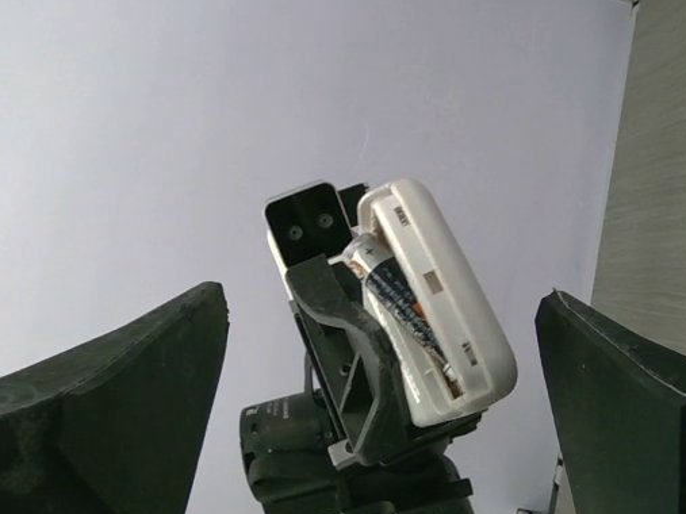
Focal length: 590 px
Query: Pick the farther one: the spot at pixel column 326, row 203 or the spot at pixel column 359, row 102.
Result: the spot at pixel column 359, row 102
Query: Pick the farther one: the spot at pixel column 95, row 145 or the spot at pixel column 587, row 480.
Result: the spot at pixel column 95, row 145
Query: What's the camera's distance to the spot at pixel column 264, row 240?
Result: around 72 cm
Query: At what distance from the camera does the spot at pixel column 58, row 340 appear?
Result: around 69 cm
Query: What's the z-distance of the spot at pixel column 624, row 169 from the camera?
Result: around 66 cm
